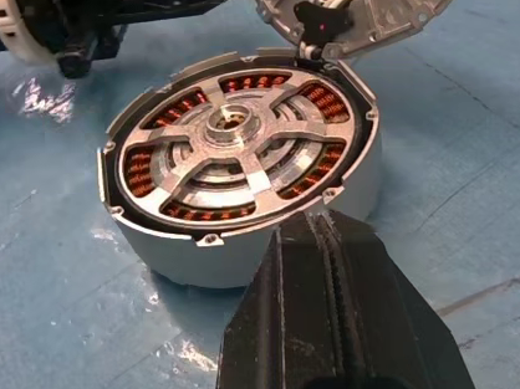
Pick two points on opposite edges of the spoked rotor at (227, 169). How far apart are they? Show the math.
True span: about 9.3 cm
Edges: (121, 229), (370, 91)
Span in pixels = sqrt((370 - 121)^2 + (229 - 91)^2) = 285 px
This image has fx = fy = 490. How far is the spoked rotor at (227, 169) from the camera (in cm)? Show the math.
Depth = focal length * true span / span in pixels = 490 * 9.3 / 285 = 16.0 cm
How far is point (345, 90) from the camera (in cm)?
17.1
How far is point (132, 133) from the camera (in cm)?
18.1
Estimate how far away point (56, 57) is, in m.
0.239
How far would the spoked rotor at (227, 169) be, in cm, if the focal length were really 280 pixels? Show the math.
Depth = focal length * true span / span in pixels = 280 * 9.3 / 285 = 9.1 cm
